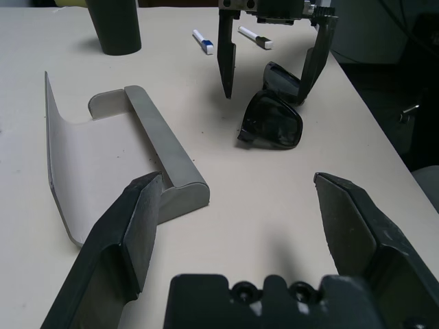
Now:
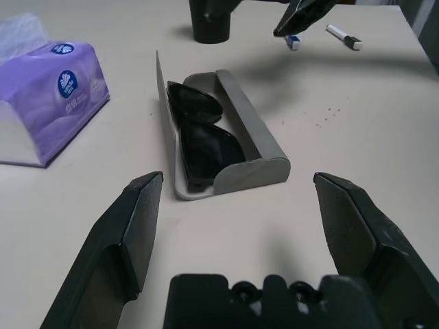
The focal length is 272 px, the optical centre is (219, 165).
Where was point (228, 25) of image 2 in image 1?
[137, 32]
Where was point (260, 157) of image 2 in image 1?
[172, 185]
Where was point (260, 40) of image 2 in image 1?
[175, 47]
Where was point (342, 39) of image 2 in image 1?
[254, 39]
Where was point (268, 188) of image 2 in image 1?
[190, 216]
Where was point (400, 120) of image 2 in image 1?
[314, 118]
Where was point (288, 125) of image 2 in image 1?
[208, 139]
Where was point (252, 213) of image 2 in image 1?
[174, 250]
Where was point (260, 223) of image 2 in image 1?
[183, 260]
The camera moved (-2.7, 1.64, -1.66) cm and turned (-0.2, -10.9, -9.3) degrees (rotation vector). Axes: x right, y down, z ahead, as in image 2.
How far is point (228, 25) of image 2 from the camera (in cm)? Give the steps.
Same point in image 1: (137, 32)
Lens distortion: small
With the camera's turn undone = (137, 32) rotated by (0.2, 10.9, 9.3) degrees = (212, 28)
Parallax in x = 212 - 228 = -16 px
Pixels from centre = 212 - 219 = -7 px
Depth = (focal length * move right - pixels from centre * move ahead) / parallax = (272 * (-2.7) - (-7) * (-1.66)) / (-16) = (-734.4 - 11.62) / (-16) = -746.02 / (-16) = 46.6 cm
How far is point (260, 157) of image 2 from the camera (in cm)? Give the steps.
Same point in image 1: (172, 185)
Lens distortion: small
With the camera's turn undone = (172, 185) rotated by (0.2, 10.9, 9.3) degrees = (222, 180)
Parallax in x = 222 - 260 = -38 px
Pixels from centre = 222 - 219 = 3 px
Depth = (focal length * move right - pixels from centre * move ahead) / parallax = (272 * (-2.7) - 3 * (-1.66)) / (-38) = (-734.4 - (-4.98)) / (-38) = -729.42 / (-38) = 19.2 cm
